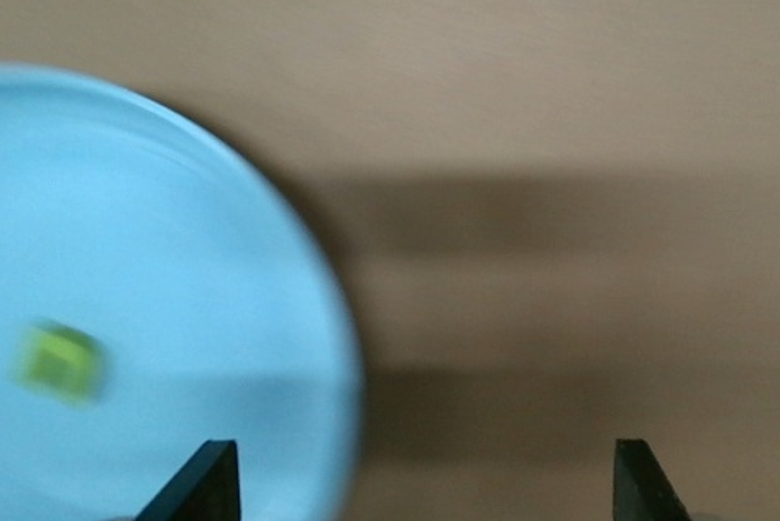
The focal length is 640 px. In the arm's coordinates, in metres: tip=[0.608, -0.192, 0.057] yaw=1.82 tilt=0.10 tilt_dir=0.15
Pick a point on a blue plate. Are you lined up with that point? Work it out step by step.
Blue plate: pixel (140, 308)
Going straight down, the gripper lands at: (440, 356)
Gap right in the picture ≈ -0.102 m
Gap up in the picture ≈ 0.021 m
Picture right, in the arm's axes = (cos(yaw), sin(yaw)) = (cos(1.82), sin(1.82)) = (-0.247, 0.969)
Picture up, in the arm's axes = (-sin(yaw), cos(yaw)) = (-0.969, -0.247)
Move = gap right * picture right + gap up * picture up = -0.102 * (-0.247, 0.969) + 0.021 * (-0.969, -0.247) = (0.005, -0.104) m
New position = tip + move = (0.608, -0.192) + (0.005, -0.104) = (0.613, -0.296) m
Length of the move = sqrt(0.005^2 + (-0.104)^2) = 0.104 m
Lined up (within 0.02 m)? 0.104 >= 0.02, so no
